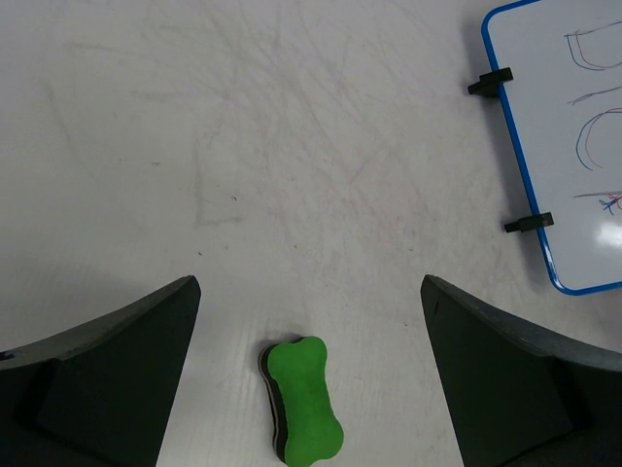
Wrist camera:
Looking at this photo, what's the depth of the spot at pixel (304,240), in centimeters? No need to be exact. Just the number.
26

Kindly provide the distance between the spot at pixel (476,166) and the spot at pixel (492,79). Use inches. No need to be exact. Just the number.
3

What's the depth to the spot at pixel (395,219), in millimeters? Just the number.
305

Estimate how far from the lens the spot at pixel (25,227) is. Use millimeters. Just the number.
189

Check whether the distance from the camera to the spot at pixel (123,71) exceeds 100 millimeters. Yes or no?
yes

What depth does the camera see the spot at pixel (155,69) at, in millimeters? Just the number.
234

